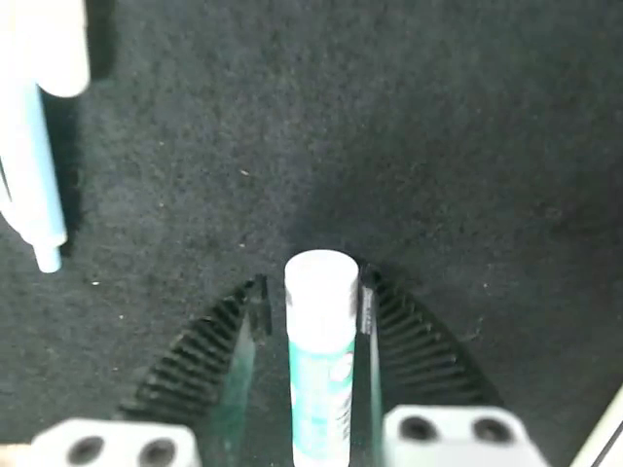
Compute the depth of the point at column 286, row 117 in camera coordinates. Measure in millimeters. Looking through the camera, the point at column 286, row 117 is about 110mm away.
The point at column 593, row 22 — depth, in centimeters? From where the picture was taken, the point at column 593, row 22 is about 9.7cm away.
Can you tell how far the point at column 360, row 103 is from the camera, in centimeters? The estimated depth of the point at column 360, row 103 from the camera is 10.8cm.
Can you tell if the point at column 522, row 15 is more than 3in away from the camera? yes
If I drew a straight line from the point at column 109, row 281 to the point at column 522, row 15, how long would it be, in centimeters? The vector from the point at column 109, row 281 to the point at column 522, row 15 has a length of 13.1cm.
